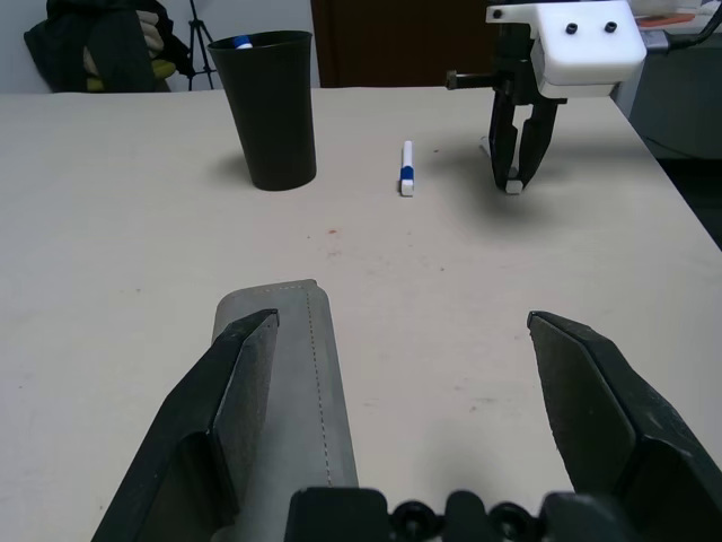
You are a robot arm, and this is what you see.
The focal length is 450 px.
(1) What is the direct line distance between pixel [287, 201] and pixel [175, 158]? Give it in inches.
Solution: 7.4
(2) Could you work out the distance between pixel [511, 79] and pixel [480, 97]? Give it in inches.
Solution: 12.1
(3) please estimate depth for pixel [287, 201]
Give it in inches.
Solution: 14.7
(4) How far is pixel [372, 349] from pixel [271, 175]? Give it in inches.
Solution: 8.5
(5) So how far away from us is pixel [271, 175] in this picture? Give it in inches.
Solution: 15.0
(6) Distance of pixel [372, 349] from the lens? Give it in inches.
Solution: 8.9
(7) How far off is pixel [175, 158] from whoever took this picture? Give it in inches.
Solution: 18.9
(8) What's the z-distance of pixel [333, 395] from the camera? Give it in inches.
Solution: 6.9
